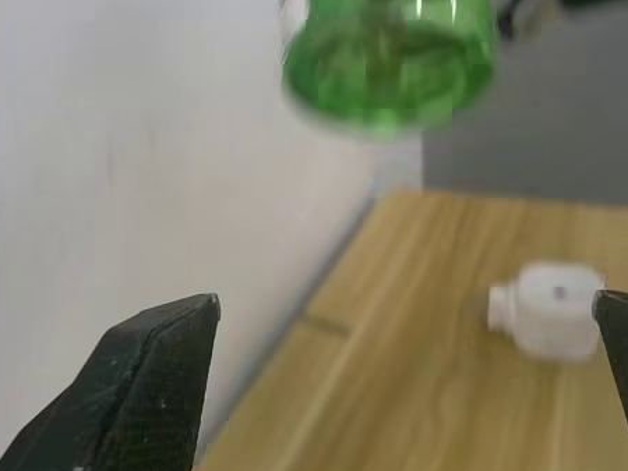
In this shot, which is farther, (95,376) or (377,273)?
(377,273)

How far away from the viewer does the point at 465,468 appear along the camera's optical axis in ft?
1.03

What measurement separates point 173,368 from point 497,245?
464mm

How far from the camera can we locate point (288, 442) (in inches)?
14.38

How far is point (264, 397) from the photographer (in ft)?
1.34

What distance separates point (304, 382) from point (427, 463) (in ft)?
0.39

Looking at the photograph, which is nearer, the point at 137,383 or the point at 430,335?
the point at 137,383

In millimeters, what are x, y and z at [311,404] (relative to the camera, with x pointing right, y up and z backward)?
(-2, -120, -389)

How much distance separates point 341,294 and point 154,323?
16.52 inches

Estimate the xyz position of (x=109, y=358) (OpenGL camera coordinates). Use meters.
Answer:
(-0.026, -0.016, -0.073)

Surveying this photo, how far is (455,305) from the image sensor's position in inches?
17.40

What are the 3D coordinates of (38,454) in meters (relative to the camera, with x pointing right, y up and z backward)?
(-0.030, -0.024, -0.061)

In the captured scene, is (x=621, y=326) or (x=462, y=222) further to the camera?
(x=462, y=222)

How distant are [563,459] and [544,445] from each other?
0.01 meters

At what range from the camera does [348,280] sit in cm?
51.2

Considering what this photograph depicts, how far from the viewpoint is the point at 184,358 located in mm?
85

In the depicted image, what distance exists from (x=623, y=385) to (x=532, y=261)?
0.40m

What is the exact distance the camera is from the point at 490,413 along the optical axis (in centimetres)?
34.5

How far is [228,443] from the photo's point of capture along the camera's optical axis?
37.6 cm

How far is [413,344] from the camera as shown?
0.41 metres

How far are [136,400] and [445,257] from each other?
1.514ft
